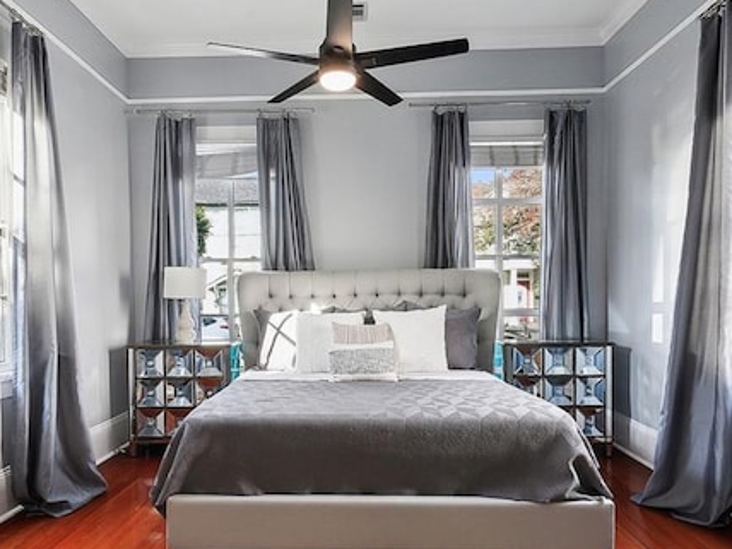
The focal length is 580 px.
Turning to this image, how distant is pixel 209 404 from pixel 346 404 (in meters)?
0.64

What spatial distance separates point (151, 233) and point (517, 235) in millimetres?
2883

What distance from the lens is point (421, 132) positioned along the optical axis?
466 centimetres

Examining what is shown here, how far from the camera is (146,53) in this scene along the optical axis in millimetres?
4646

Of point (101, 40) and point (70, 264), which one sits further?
point (101, 40)

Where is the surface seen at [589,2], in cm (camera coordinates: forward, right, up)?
(419, 152, 186)

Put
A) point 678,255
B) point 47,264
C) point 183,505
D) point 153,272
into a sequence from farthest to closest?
point 153,272 > point 678,255 > point 47,264 > point 183,505

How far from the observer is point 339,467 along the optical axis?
2.35 meters

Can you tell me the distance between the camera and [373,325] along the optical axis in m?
3.68

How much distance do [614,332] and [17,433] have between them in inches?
158

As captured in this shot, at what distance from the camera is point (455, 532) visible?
7.57 feet

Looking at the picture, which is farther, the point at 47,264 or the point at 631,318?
the point at 631,318

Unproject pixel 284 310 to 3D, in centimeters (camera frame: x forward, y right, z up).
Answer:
(438, -62, -27)

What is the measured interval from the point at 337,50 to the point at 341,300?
7.10 feet

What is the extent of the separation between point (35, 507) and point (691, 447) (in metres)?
3.47

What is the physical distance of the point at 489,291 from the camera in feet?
14.4

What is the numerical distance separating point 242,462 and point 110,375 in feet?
7.53

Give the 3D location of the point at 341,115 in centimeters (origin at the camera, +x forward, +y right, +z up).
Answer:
(467, -20, 125)

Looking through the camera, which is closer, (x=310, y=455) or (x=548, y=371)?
(x=310, y=455)

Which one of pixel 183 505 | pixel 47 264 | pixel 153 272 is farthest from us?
pixel 153 272

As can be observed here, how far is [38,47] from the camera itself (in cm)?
320

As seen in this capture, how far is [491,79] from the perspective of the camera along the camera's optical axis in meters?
4.67

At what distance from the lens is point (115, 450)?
13.7ft
